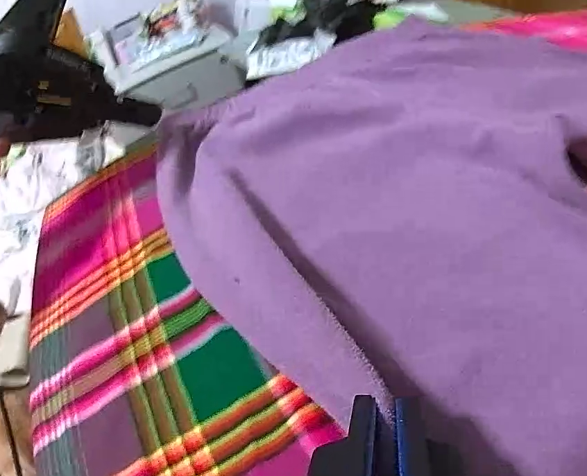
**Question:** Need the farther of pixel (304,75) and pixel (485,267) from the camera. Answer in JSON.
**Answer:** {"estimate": "pixel (304,75)"}

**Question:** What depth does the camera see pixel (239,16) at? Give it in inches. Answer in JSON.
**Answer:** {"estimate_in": 55.4}

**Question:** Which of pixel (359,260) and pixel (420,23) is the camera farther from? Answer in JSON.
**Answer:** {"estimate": "pixel (420,23)"}

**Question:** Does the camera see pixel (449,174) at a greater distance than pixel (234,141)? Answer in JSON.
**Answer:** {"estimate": false}

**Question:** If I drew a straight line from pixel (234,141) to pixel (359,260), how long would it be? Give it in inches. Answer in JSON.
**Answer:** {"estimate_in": 5.9}

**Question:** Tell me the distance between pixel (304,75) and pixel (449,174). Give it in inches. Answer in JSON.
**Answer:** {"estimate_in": 7.6}

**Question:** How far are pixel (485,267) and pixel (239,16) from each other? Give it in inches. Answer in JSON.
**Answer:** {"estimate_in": 59.9}

